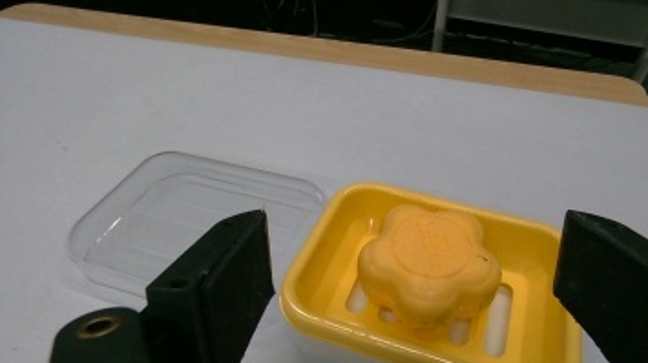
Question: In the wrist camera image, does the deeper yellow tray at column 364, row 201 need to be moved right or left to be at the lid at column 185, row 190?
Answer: Left

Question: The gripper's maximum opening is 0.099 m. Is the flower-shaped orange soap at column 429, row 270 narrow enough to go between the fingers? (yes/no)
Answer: Yes

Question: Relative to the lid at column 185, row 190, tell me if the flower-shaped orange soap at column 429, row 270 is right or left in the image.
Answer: Right

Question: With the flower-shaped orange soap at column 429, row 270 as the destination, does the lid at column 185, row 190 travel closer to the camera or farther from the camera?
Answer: Closer

